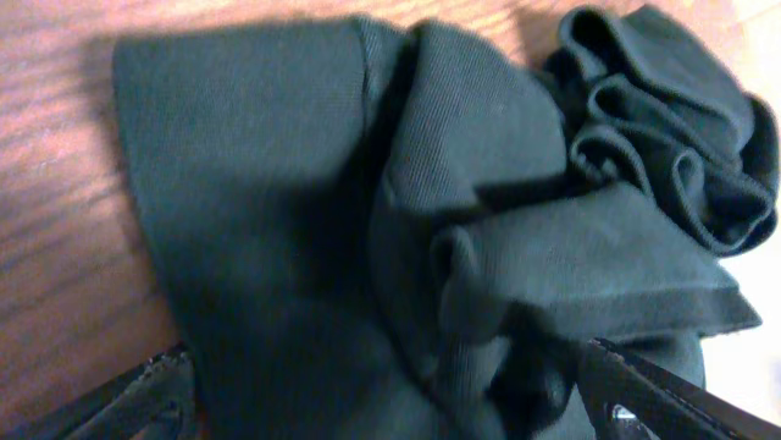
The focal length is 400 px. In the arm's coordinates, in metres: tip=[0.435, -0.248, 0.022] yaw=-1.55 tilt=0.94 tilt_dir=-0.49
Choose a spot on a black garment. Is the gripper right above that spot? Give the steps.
Black garment: at (392, 245)
Spot straight below the gripper: (353, 359)
Offset right in the picture ≈ 0.004 m
Offset up in the picture ≈ 0.031 m
Picture right, in the arm's axes = (cos(yaw), sin(yaw)) = (cos(-1.55), sin(-1.55)) = (0.021, -1.000)
Picture up, in the arm's axes = (-sin(yaw), cos(yaw)) = (1.000, 0.021)
Move = offset right × picture right + offset up × picture up = 0.004 × (0.021, -1.000) + 0.031 × (1.000, 0.021) = (0.031, -0.003) m
New position = tip + move = (0.435, -0.248) + (0.031, -0.003) = (0.466, -0.251) m
Distance to move = √(0.031² + (-0.003)²) = 0.031 m
Lined up (within 0.02 m)? 0.031 ≥ 0.02, so no
